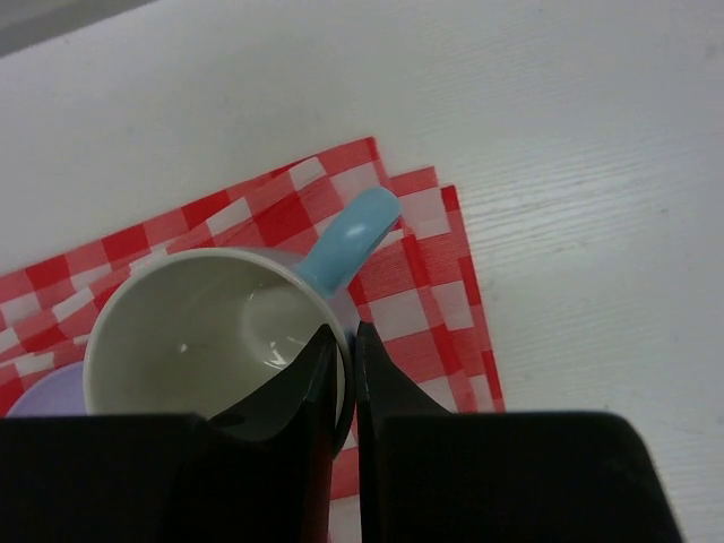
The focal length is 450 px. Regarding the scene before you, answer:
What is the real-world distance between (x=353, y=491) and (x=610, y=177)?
9.51 inches

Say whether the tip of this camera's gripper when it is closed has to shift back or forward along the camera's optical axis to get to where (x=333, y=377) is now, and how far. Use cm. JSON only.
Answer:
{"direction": "back", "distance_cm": 2.4}

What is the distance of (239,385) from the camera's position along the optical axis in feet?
0.599

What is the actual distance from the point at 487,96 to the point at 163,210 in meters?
0.221

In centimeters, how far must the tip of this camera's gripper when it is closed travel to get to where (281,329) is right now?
4.3

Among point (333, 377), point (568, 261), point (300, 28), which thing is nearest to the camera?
point (333, 377)

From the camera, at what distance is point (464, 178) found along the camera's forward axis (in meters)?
0.270

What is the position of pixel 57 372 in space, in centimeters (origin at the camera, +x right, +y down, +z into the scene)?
(-19.5, 6.2, 28.0)

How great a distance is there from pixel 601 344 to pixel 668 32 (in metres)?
0.182

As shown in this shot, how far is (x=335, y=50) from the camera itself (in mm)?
282

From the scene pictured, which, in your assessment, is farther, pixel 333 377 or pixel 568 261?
pixel 568 261

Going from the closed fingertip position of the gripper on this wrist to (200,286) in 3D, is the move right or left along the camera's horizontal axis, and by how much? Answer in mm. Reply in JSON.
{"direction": "left", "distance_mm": 53}

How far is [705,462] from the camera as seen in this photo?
25.0 cm

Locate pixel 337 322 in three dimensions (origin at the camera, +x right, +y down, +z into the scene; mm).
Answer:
(-8, 14, 129)

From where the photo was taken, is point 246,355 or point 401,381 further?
point 246,355

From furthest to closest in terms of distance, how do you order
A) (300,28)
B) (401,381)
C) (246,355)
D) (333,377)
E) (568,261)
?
(300,28) → (568,261) → (246,355) → (333,377) → (401,381)

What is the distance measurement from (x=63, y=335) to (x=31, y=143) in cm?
14.1

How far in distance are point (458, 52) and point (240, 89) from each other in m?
0.141

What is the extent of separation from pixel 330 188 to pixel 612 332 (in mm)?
186

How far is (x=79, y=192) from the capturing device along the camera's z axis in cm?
31.1

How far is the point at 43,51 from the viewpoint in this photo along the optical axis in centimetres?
31.5

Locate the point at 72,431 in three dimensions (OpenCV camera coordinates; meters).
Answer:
(-0.022, 0.012, 0.033)

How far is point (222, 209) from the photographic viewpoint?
28.8cm

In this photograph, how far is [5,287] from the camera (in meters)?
0.314

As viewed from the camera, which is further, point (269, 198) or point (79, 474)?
point (269, 198)

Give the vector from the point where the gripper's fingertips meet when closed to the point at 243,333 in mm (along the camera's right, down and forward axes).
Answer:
(-44, 4, 32)

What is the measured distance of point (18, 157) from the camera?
0.319 metres
